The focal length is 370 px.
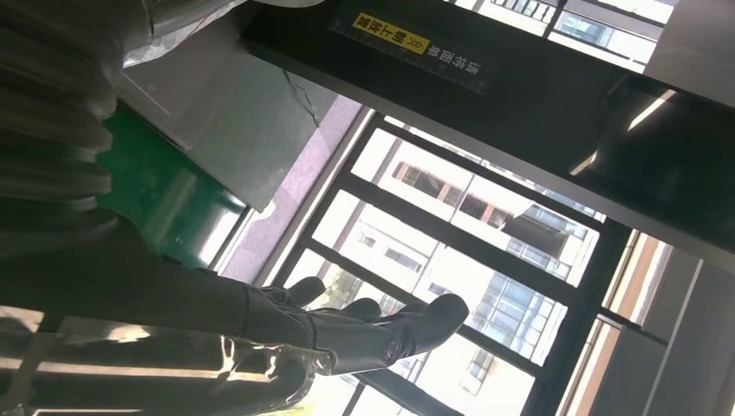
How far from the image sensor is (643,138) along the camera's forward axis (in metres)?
0.36

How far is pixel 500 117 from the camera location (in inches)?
15.10

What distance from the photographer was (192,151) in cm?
50.6

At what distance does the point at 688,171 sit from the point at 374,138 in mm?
2827

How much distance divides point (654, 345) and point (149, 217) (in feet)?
9.34

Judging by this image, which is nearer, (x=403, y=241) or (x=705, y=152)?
(x=705, y=152)

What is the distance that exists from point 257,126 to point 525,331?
8.027ft

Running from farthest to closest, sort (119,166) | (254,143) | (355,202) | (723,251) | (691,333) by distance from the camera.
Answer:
(355,202) > (691,333) > (254,143) > (119,166) > (723,251)

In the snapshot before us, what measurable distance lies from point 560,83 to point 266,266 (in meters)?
2.54

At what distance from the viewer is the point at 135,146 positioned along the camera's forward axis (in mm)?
452

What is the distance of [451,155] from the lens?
116.52 inches

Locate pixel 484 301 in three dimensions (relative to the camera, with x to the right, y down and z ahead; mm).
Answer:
(833, 619, 2612)

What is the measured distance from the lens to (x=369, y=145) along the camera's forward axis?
10.153 ft

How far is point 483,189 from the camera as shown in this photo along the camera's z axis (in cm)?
284.4

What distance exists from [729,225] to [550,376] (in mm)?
2437

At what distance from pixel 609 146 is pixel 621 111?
4.0 cm

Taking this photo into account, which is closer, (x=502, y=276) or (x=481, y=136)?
(x=481, y=136)

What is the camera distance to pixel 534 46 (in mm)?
396

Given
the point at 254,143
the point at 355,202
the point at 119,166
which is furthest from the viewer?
the point at 355,202

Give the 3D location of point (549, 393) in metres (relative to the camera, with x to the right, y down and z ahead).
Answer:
(1.155, 1.138, 2.337)

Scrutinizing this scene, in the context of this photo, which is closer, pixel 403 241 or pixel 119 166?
pixel 119 166

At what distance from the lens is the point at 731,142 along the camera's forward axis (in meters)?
0.35

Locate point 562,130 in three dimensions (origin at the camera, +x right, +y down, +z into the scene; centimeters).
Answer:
(19.6, -8.3, 37.2)
